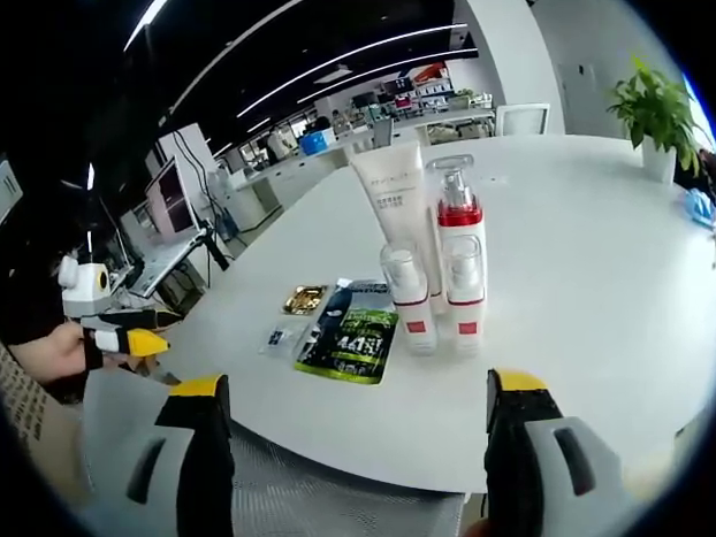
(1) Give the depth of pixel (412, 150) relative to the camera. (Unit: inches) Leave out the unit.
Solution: 6.7
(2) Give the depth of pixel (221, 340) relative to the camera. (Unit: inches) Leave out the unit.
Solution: 14.5
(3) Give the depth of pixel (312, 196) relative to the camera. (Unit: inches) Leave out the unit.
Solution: 36.0
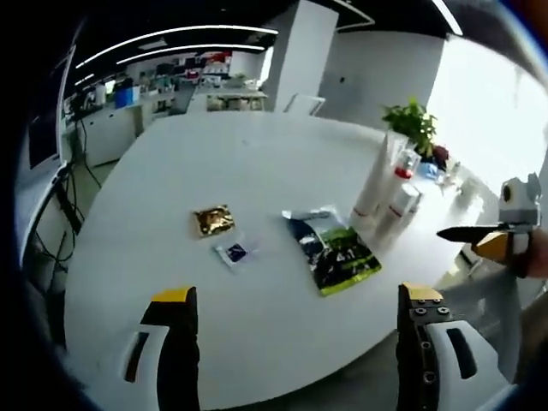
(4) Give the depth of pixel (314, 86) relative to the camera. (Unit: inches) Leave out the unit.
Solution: 94.4
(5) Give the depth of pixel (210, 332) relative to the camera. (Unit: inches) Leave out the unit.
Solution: 5.9
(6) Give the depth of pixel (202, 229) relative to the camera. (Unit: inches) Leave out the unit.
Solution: 10.2
